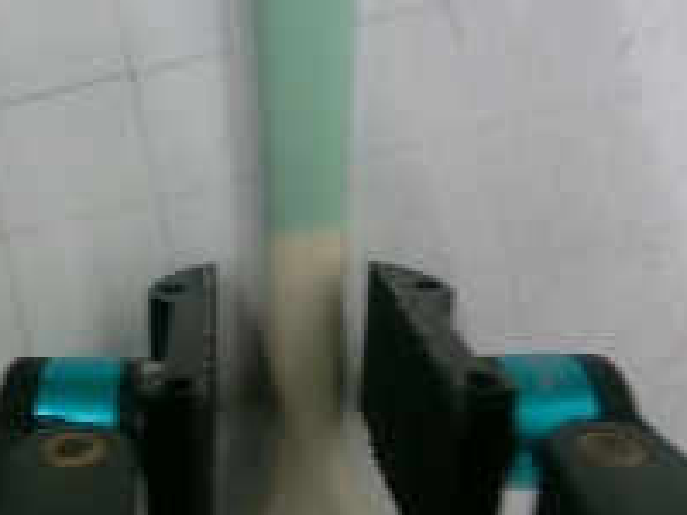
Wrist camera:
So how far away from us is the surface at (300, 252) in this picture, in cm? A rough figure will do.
About 10 centimeters.
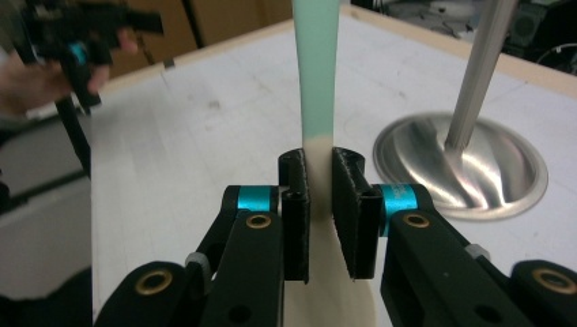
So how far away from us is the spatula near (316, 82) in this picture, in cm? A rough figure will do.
About 9 centimeters.
